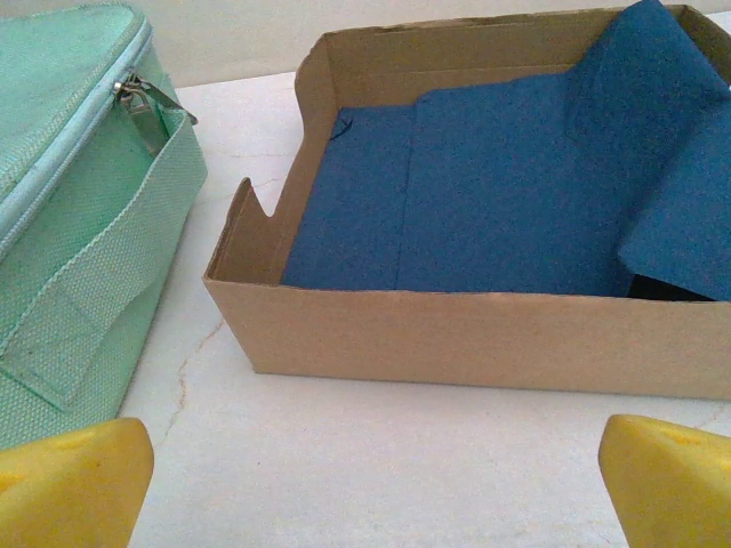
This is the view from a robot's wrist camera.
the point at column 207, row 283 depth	14 centimetres
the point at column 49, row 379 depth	14 centimetres
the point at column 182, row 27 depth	39 centimetres
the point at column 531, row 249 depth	20 centimetres
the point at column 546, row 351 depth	14 centimetres
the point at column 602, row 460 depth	9 centimetres
